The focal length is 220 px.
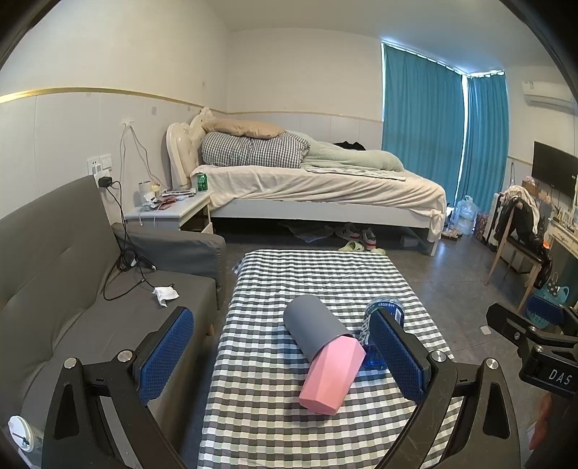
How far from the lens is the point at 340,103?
241.0cm

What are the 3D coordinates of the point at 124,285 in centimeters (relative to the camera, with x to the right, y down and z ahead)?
(-63.0, 15.5, 73.0)

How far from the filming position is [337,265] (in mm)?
547

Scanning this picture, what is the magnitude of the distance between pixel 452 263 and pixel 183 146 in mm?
2358

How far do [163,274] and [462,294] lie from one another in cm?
178.5

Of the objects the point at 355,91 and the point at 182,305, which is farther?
the point at 355,91

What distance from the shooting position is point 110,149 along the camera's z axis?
31.87 inches

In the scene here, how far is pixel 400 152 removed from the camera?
2.631 meters

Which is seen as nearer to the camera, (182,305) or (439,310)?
(182,305)

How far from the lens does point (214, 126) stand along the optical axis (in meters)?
1.704

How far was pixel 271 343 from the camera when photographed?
33.0 cm

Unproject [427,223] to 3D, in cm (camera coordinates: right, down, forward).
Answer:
(115.3, -19.0, 146.6)

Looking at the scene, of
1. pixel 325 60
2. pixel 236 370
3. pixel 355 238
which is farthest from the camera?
pixel 325 60

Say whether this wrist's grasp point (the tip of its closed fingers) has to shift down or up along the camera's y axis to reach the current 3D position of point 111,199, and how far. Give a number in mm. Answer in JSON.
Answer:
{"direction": "up", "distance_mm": 276}

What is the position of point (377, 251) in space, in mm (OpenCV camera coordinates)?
(721, 35, 1547)

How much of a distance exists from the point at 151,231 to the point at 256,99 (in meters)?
2.458

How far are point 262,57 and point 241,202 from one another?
2.290 metres

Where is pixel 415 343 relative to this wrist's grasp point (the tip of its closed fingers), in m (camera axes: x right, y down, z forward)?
(0.056, 0.005, -0.057)

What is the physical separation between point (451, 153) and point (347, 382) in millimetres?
3844

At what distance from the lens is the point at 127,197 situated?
102.9 cm

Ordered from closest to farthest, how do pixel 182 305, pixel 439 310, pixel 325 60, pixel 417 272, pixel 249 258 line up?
pixel 249 258
pixel 182 305
pixel 439 310
pixel 417 272
pixel 325 60

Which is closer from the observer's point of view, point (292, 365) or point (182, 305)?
point (292, 365)

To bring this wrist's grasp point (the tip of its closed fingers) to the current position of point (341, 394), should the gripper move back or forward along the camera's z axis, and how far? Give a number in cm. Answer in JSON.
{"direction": "forward", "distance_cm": 7.6}

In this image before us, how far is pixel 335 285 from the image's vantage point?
471 millimetres

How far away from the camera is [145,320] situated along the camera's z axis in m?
0.587

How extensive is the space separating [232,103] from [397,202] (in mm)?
2395

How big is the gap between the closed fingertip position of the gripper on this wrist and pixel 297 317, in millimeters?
195
